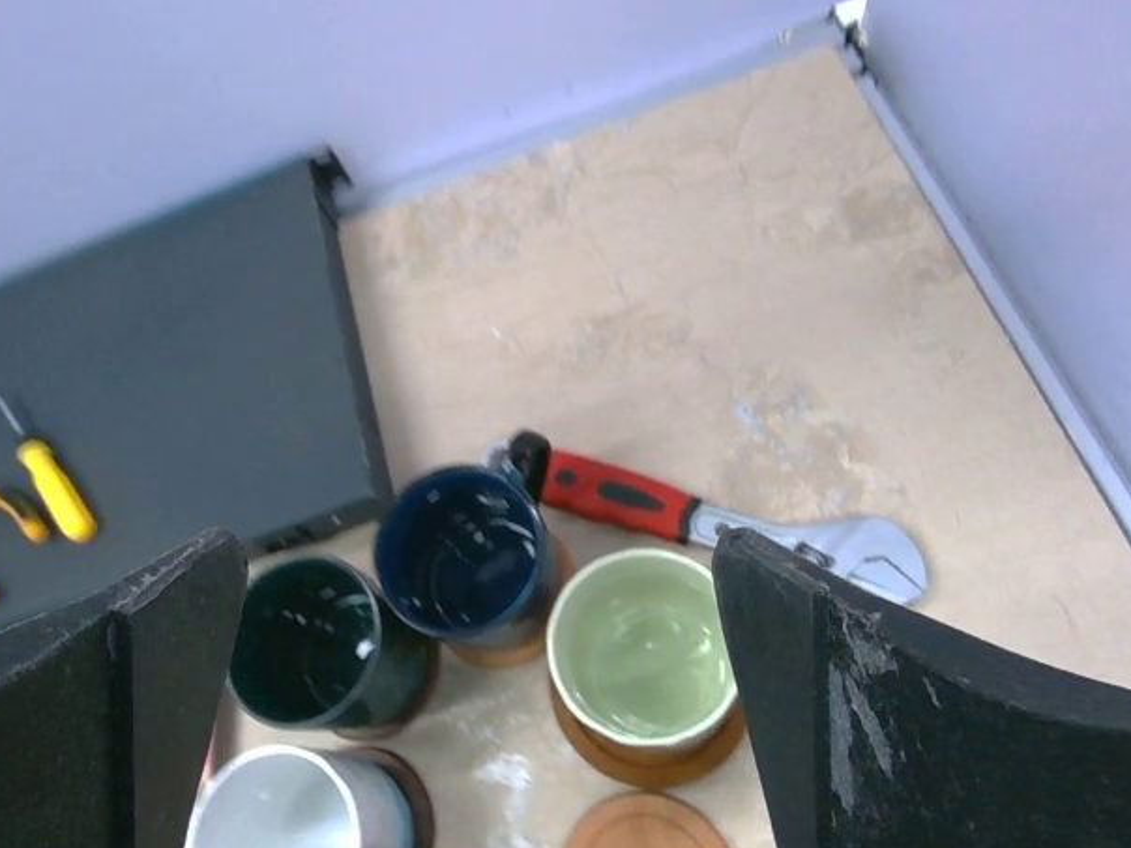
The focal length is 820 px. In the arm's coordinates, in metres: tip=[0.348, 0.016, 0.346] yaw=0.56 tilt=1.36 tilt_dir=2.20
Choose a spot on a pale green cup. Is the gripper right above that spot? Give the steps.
Pale green cup: pixel (639, 661)
Going straight down, the gripper lands at: (659, 743)
Offset right in the image ~ -0.009 m
Offset up in the image ~ 0.044 m
Image right, in the arm's axes = (cos(yaw), sin(yaw)) = (cos(0.56), sin(0.56)) = (0.847, 0.531)
Image up, in the arm's axes = (-sin(yaw), cos(yaw)) = (-0.531, 0.847)
Move = offset right * image right + offset up * image up = -0.009 * (0.847, 0.531) + 0.044 * (-0.531, 0.847) = (-0.031, 0.032) m
Target = tip + move = (0.348, 0.016) + (-0.031, 0.032) = (0.317, 0.048) m
Length of the move = sqrt((-0.031)**2 + 0.032**2) = 0.045 m
Lined up (within 0.02 m)? 0.045 >= 0.02, so no
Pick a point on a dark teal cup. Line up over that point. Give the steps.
Dark teal cup: pixel (463, 549)
Going straight down, the gripper lands at: (659, 743)
Offset right in the image ~ -0.102 m
Offset up in the image ~ 0.111 m
Image right, in the arm's axes = (cos(yaw), sin(yaw)) = (cos(0.56), sin(0.56)) = (0.847, 0.531)
Image up, in the arm's axes = (-sin(yaw), cos(yaw)) = (-0.531, 0.847)
Move = offset right * image right + offset up * image up = -0.102 * (0.847, 0.531) + 0.111 * (-0.531, 0.847) = (-0.145, 0.040) m
Target = tip + move = (0.348, 0.016) + (-0.145, 0.040) = (0.203, 0.056) m
Length of the move = sqrt((-0.145)**2 + 0.040**2) = 0.150 m
Lined up already (within 0.02 m)? 0.150 >= 0.02, so no
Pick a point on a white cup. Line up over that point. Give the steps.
White cup: pixel (298, 832)
Going straight down, the gripper lands at: (659, 743)
Offset right in the image ~ -0.204 m
Offset up in the image ~ -0.041 m
Image right, in the arm's axes = (cos(yaw), sin(yaw)) = (cos(0.56), sin(0.56)) = (0.847, 0.531)
Image up, in the arm's axes = (-sin(yaw), cos(yaw)) = (-0.531, 0.847)
Move = offset right * image right + offset up * image up = -0.204 * (0.847, 0.531) + (-0.041) * (-0.531, 0.847) = (-0.151, -0.143) m
Target = tip + move = (0.348, 0.016) + (-0.151, -0.143) = (0.197, -0.127) m
Length of the move = sqrt((-0.151)**2 + (-0.143)**2) = 0.208 m
Lined up already (within 0.02 m)? 0.208 >= 0.02, so no
